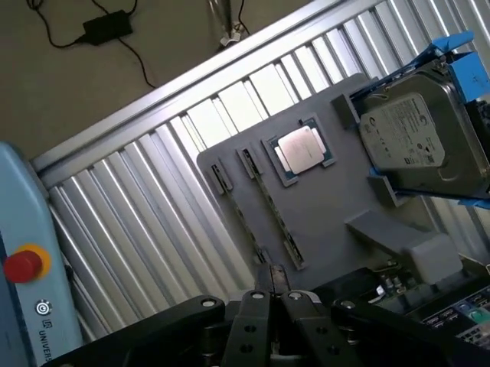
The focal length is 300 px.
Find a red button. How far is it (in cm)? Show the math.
Location: (23, 267)
Endpoints: (22, 251), (22, 282)
Size in the image = 282 - 251 = 31 px
Real size ≈ 2.9 cm
Depth = focal length * real size / size in the image = 300 * 2.9 / 31 = 28.1 cm
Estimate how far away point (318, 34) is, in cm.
33.2
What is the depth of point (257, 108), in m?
0.337
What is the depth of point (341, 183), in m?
0.334
